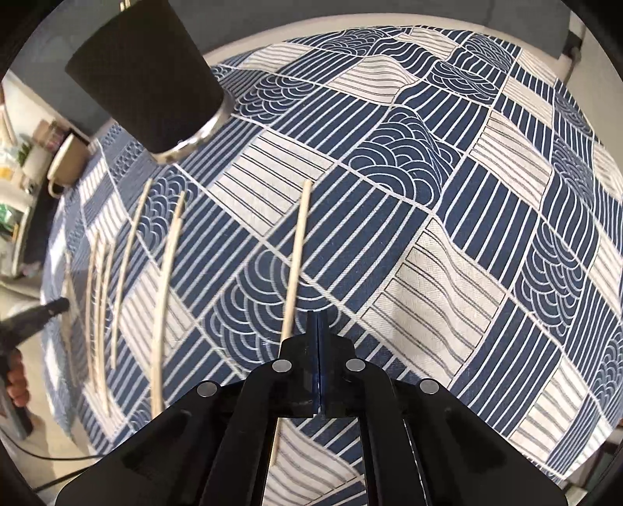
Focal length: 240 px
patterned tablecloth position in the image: (448, 217)
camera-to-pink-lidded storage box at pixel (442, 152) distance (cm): no pink-lidded storage box in view
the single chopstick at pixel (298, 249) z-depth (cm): 15
